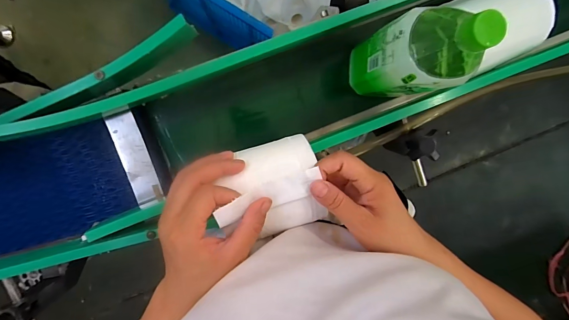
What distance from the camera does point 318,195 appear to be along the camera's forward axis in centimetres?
28.3

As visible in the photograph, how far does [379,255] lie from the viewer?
0.268 meters

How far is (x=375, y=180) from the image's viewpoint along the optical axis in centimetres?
27.9

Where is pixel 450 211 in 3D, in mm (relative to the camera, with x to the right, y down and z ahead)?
(767, 239, 1454)

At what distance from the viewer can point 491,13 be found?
254mm

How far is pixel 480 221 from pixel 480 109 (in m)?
0.526

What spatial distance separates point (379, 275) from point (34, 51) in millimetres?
1547

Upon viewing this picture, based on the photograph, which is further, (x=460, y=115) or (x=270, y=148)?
(x=460, y=115)

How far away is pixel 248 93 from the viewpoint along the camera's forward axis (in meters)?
0.820

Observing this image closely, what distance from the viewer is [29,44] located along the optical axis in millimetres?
1233

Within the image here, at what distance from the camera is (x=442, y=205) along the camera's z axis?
1446 mm

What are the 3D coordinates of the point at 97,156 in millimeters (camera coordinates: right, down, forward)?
(-270, -5, 450)

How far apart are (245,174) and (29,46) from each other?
1.428 metres

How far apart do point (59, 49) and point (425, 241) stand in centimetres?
150.3

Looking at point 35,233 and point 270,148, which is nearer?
point 270,148

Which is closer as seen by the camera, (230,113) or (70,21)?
(230,113)

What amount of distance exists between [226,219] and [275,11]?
99.3 centimetres

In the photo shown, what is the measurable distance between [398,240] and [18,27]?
1590 millimetres

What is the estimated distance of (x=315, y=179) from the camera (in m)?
0.283

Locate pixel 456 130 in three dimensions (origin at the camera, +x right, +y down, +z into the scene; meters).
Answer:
(0.740, -0.125, 1.359)

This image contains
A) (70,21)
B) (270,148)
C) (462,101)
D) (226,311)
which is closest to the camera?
(226,311)

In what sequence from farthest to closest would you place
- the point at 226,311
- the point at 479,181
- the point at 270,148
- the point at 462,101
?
1. the point at 479,181
2. the point at 462,101
3. the point at 270,148
4. the point at 226,311

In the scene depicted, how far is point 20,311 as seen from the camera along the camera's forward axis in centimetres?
40.1
